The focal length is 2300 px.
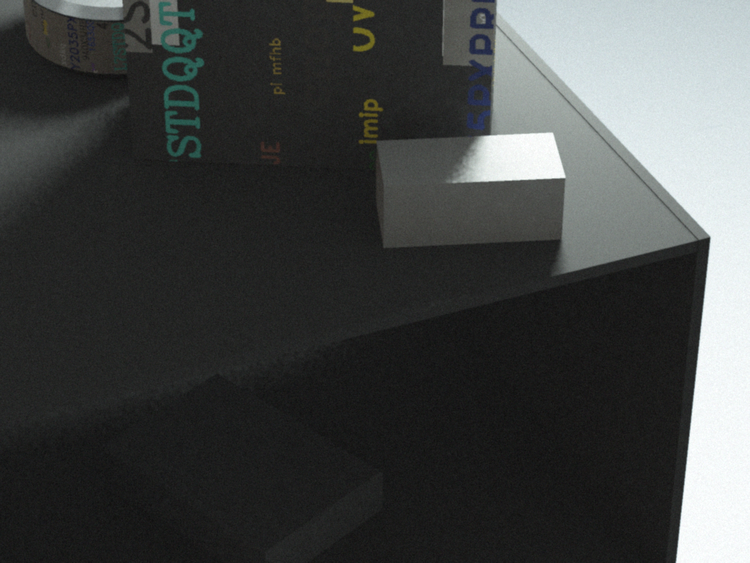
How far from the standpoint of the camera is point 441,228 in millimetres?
882

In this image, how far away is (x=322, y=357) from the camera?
1125 millimetres

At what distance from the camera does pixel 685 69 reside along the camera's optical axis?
207.4 centimetres

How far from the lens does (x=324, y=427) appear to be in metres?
1.081

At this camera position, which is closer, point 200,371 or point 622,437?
point 200,371

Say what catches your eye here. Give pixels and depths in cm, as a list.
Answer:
- block (469, 190): 87.3 cm

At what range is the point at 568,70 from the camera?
81.59 inches

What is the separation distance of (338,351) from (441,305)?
27.7 cm

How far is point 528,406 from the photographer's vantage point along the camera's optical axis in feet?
3.589

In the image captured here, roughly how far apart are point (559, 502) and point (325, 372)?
144 mm

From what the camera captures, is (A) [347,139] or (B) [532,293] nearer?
(A) [347,139]

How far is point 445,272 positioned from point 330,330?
0.186 ft

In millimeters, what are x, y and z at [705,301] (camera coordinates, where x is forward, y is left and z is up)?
(1784, -257, -16)

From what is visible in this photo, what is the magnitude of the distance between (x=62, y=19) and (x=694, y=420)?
2.656 ft

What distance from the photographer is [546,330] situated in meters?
1.053

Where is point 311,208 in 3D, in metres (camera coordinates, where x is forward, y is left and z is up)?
(0.908, 0.025, 0.029)

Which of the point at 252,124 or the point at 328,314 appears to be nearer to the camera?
the point at 328,314

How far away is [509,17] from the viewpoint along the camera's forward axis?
84.70 inches
